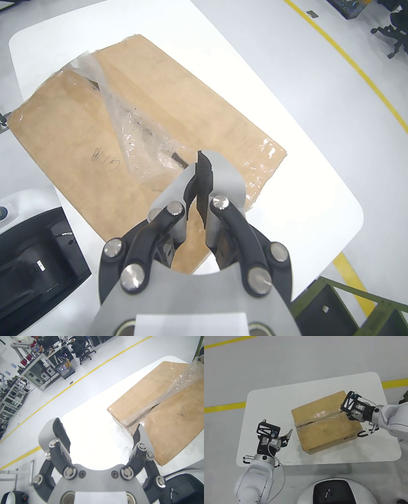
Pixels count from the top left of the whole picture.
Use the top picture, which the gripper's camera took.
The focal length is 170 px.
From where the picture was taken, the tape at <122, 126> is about 21 centimetres away.
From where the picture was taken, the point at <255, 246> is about 7 centimetres away.
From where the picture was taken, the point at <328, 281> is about 83 centimetres away.
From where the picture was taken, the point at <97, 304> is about 51 centimetres away.
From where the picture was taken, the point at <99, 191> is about 19 centimetres away.
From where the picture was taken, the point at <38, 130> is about 20 centimetres away.
